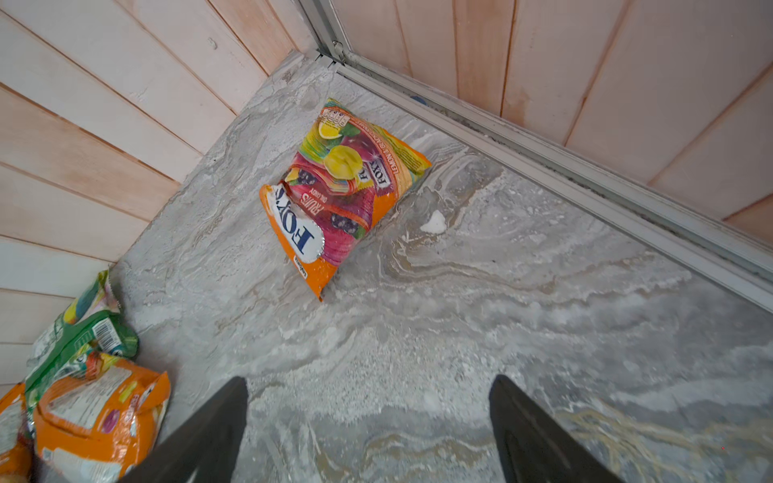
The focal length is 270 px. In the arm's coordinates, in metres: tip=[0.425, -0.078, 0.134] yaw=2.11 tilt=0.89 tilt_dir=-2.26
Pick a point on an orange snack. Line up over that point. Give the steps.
Orange snack: pixel (100, 411)
Spot straight below the gripper: (434, 369)
Gap right in the image ≈ -0.301 m
Gap up in the image ≈ -0.043 m
Image right, in the arm's axes = (cos(yaw), sin(yaw)) = (cos(2.11), sin(2.11)) = (-0.513, 0.858)
Image up, in the arm's axes = (-sin(yaw), cos(yaw)) = (-0.858, -0.513)
Move = gap right × image right + gap up × image up = -0.301 × (-0.513, 0.858) + (-0.043) × (-0.858, -0.513) = (0.191, -0.236) m
Target = tip + move = (0.425, -0.078) + (0.191, -0.236) = (0.616, -0.314) m
Distance to move = √(0.191² + (-0.236)²) = 0.304 m
Lined up already (within 0.02 m)? 0.304 ≥ 0.02, so no
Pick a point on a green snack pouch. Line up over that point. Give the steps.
Green snack pouch: pixel (89, 324)
Spot straight below the gripper: (434, 369)
Gap right in the image ≈ -0.392 m
Gap up in the image ≈ 0.032 m
Image right, in the arm's axes = (cos(yaw), sin(yaw)) = (cos(2.11), sin(2.11)) = (-0.513, 0.858)
Image up, in the arm's axes = (-sin(yaw), cos(yaw)) = (-0.858, -0.513)
Move = gap right × image right + gap up × image up = -0.392 × (-0.513, 0.858) + 0.032 × (-0.858, -0.513) = (0.174, -0.353) m
Target = tip + move = (0.425, -0.078) + (0.174, -0.353) = (0.599, -0.431) m
Distance to move = √(0.174² + (-0.353)²) = 0.394 m
Lined up already (within 0.02 m)? 0.394 ≥ 0.02, so no
